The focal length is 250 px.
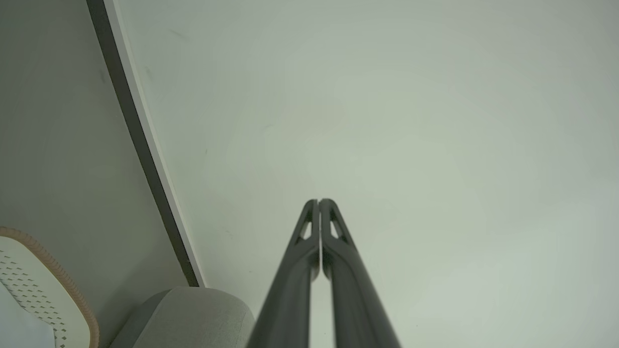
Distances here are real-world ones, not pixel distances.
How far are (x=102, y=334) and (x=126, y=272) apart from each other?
149mm

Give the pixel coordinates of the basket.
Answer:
(36, 292)

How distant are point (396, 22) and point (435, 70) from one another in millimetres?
137

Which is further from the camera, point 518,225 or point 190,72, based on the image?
point 518,225

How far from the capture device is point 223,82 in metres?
0.594

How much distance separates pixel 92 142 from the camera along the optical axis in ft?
1.803

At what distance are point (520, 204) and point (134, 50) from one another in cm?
110.2

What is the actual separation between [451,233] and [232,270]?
0.771 meters

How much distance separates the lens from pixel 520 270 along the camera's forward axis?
81.4 centimetres

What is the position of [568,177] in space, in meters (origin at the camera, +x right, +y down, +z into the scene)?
(0.723, 0.007, 0.637)

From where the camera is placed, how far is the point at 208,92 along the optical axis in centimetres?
60.5

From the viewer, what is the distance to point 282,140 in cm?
65.4

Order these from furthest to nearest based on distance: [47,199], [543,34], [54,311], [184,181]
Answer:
[184,181] > [543,34] > [47,199] > [54,311]

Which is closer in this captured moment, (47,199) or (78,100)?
(47,199)

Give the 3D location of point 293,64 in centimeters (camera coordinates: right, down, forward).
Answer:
(-3.5, -25.1, 57.0)

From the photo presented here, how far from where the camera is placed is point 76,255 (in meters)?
0.501

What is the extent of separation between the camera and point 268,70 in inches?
22.78

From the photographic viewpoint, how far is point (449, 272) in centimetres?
83.6
